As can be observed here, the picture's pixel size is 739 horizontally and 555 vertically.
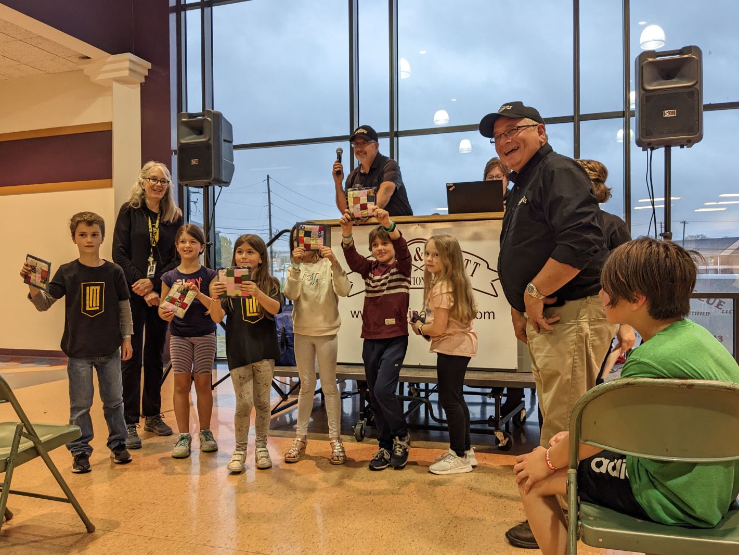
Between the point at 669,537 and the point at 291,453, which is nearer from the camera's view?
the point at 669,537

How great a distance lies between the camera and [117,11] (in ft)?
22.5

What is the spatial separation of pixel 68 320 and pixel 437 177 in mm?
4318

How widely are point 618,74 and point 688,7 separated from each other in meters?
0.96

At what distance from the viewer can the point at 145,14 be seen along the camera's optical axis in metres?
7.00

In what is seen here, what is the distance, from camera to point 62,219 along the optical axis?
724cm

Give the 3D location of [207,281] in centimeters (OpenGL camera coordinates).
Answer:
(-98, -3, -338)

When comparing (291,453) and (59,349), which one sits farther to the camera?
(59,349)

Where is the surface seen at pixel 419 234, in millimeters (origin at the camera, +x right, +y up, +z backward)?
(347, 296, -3851)

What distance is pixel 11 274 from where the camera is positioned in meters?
7.58

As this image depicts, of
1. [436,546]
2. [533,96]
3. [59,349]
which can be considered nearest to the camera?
[436,546]

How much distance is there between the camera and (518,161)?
2238mm

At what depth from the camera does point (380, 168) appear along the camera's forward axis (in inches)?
157

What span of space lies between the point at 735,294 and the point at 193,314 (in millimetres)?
4381

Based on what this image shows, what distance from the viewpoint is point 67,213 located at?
7227mm

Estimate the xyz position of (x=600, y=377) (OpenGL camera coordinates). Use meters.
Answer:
(1.12, -0.48, -2.73)

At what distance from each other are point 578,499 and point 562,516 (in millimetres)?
172

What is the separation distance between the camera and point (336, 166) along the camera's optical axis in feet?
14.7

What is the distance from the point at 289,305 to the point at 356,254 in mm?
1582

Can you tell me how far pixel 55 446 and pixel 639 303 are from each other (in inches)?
87.0

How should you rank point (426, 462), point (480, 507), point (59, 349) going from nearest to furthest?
1. point (480, 507)
2. point (426, 462)
3. point (59, 349)

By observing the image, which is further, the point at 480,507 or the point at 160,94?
the point at 160,94

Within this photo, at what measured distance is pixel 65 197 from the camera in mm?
7236
